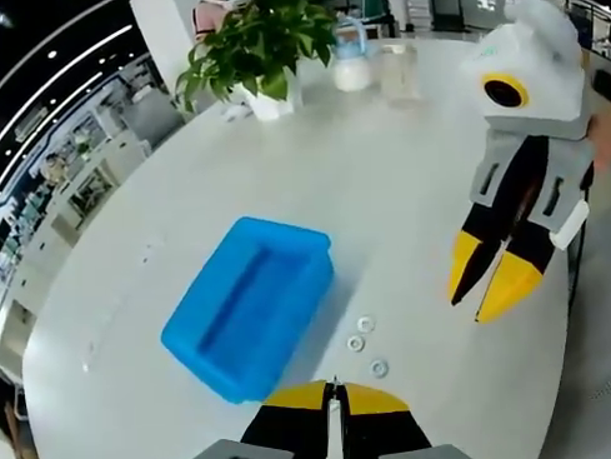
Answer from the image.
From the viewpoint of this photo, the point at column 146, row 308 is 33.7 centimeters away.
The distance from the camera to the point at column 317, row 85 is 74.0 centimeters.
The distance from the camera to the point at column 410, row 136 is 40.7 centimeters.
From the camera's viewpoint, the closer of the point at column 337, row 288 and the point at column 541, row 375 is the point at column 541, row 375.
The point at column 514, row 312 appears at a camera distance of 17.8 centimeters.
The depth of the point at column 379, row 126 is 45.6 centimeters.
